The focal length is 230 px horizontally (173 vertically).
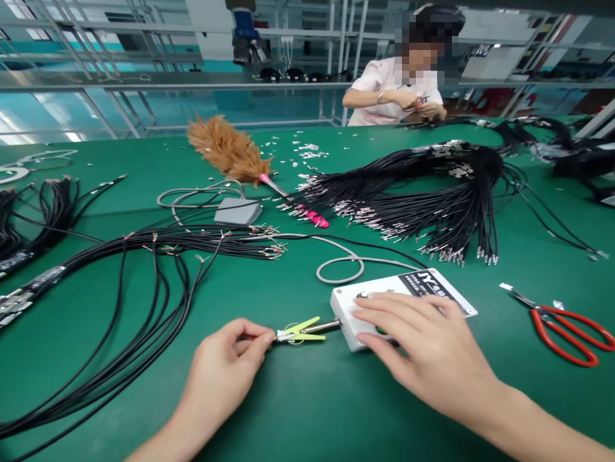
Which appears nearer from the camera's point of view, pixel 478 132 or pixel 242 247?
pixel 242 247

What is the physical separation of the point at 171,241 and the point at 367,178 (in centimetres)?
46.6

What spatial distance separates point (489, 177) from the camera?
512mm

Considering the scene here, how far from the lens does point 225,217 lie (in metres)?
0.470

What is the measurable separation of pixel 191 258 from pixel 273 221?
0.175 metres

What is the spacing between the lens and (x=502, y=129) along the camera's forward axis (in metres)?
1.014

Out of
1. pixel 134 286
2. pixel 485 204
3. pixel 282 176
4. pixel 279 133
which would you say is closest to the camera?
pixel 134 286

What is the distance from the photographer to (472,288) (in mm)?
364

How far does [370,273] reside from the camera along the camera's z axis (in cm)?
37.8

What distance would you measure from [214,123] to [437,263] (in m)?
0.809

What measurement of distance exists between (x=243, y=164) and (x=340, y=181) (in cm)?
25.4

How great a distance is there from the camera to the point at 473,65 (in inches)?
100.19

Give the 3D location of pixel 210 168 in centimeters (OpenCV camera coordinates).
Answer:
(-28.0, -24.0, 67.9)

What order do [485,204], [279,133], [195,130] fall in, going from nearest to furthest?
[485,204], [195,130], [279,133]

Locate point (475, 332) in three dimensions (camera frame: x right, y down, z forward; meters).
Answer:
(0.229, 0.183, 0.305)

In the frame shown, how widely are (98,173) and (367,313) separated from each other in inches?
32.13

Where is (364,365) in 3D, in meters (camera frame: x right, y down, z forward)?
(0.070, 0.215, 0.276)

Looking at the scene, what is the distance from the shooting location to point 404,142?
894 mm

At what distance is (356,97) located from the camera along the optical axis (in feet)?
3.139

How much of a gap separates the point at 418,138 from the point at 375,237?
0.775m

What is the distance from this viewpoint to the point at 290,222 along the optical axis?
0.482 m
